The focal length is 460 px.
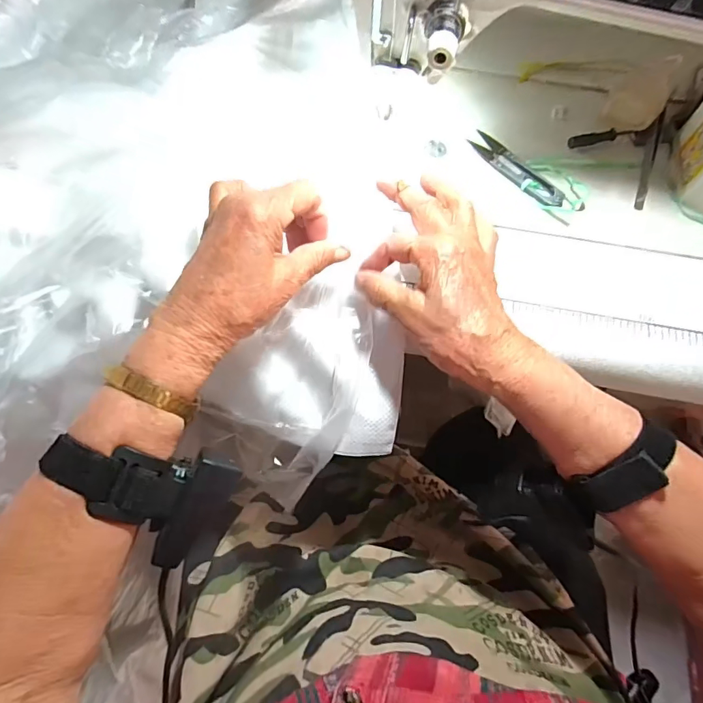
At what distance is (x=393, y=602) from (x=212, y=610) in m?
0.152

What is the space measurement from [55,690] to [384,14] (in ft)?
1.369

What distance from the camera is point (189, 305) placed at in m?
0.254

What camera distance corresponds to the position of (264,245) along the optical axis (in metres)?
0.258

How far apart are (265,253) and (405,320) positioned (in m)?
0.094

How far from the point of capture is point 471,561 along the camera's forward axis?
422 millimetres

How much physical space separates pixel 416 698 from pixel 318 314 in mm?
244

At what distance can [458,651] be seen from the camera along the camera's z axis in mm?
312

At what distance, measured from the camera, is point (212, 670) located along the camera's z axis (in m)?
0.351

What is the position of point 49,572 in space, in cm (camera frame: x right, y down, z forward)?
(-14.2, 10.5, 21.7)

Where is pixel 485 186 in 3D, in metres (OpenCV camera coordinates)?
(0.112, -0.137, 0.384)

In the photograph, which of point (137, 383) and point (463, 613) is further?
point (463, 613)

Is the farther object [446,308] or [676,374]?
[676,374]

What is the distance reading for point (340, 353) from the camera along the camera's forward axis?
0.334 meters

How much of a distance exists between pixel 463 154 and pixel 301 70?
150 mm

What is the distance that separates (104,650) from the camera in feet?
2.680

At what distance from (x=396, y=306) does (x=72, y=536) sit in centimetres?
21.3

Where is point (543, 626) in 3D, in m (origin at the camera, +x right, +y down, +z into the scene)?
(0.157, 0.225, 0.377)

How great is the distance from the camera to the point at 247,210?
10.02 inches

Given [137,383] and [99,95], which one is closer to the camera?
[137,383]

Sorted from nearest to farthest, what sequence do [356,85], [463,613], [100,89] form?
[100,89] → [463,613] → [356,85]

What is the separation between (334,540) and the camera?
18.24 inches

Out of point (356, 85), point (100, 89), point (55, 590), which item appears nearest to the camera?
point (55, 590)
